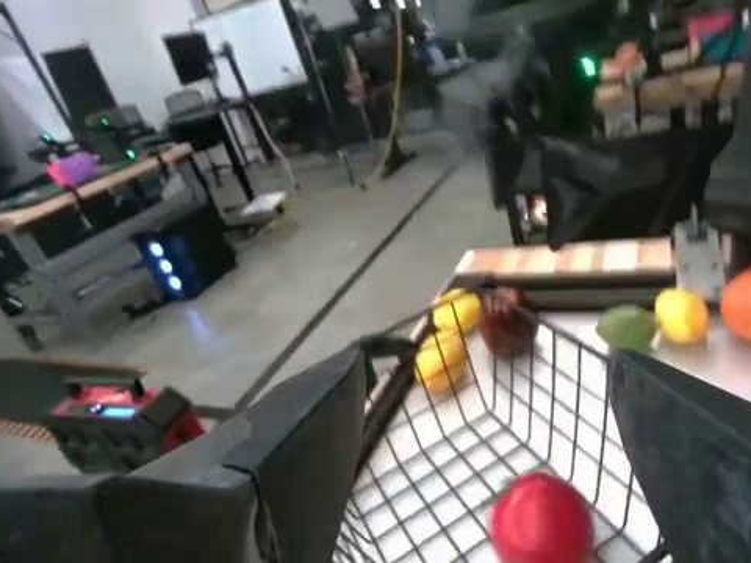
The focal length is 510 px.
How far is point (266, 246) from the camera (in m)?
3.884
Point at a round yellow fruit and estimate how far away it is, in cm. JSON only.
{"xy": [679, 305], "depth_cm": 51.1}
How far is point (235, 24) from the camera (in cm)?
480.5
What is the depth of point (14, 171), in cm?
320.9
